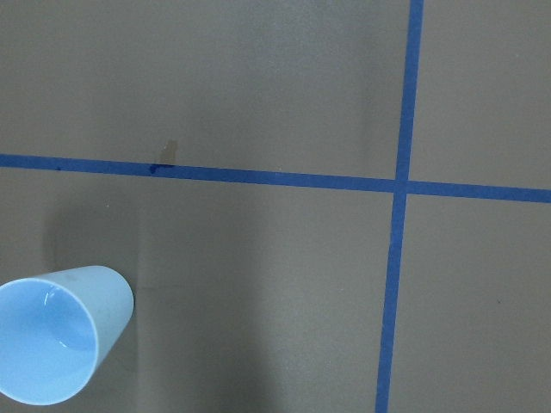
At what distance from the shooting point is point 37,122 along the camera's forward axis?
0.306m

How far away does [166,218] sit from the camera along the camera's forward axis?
1.012ft

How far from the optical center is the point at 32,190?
1.017 ft

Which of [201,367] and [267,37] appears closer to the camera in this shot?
[267,37]

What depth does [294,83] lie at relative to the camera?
29.8 centimetres

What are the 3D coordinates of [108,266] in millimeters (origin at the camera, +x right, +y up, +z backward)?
(-131, -48, -313)

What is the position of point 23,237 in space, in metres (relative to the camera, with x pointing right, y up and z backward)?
(-0.199, -0.026, -0.313)

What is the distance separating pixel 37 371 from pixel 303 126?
24.9cm

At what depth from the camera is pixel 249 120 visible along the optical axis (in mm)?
301

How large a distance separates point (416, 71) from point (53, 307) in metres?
0.324

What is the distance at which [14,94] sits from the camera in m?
0.305

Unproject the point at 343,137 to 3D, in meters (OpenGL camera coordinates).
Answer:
(0.052, 0.051, -0.300)

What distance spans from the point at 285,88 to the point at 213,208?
0.349 ft

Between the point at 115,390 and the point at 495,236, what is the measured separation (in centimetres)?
32.3

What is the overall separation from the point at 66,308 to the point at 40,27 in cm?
21.5

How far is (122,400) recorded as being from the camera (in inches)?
12.64

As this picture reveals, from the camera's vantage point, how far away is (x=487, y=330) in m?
0.308

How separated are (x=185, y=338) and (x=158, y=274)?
0.056m

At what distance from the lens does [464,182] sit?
30.0 centimetres
